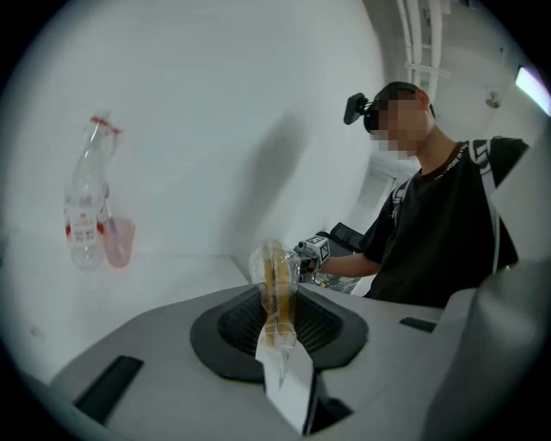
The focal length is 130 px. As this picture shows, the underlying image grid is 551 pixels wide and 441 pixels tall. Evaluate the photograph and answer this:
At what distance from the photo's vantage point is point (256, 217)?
20.04 inches

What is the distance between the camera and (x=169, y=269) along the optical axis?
0.28 meters

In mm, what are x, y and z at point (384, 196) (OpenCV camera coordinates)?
(1395, -294, 1373)

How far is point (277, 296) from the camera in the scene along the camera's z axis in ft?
0.32

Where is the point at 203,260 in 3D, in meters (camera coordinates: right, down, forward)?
(-0.241, 0.137, 0.394)

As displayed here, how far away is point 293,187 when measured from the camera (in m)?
0.57

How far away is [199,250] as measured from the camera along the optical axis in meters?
0.40

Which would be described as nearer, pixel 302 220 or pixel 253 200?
pixel 253 200

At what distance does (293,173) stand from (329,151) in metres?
0.29

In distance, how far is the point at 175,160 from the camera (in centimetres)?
23.7

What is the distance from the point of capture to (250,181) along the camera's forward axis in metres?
0.41

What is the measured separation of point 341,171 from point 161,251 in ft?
3.51

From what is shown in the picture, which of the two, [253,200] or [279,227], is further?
[279,227]

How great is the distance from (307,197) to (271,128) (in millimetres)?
422

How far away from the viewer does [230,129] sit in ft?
0.93

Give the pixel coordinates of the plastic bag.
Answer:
(278,288)

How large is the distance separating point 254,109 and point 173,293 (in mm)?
509

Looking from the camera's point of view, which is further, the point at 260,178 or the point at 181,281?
the point at 260,178
